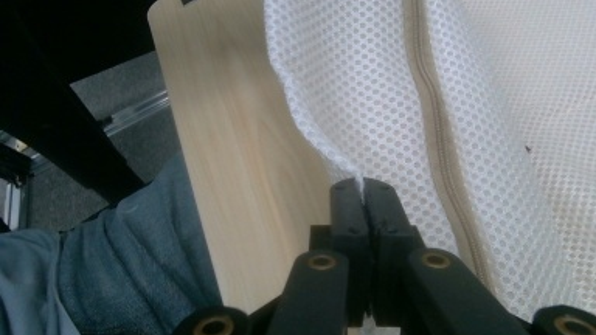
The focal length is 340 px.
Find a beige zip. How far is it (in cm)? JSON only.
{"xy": [441, 149], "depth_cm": 14.1}
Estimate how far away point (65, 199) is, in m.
1.26
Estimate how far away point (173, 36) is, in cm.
33.6
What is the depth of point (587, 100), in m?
0.21
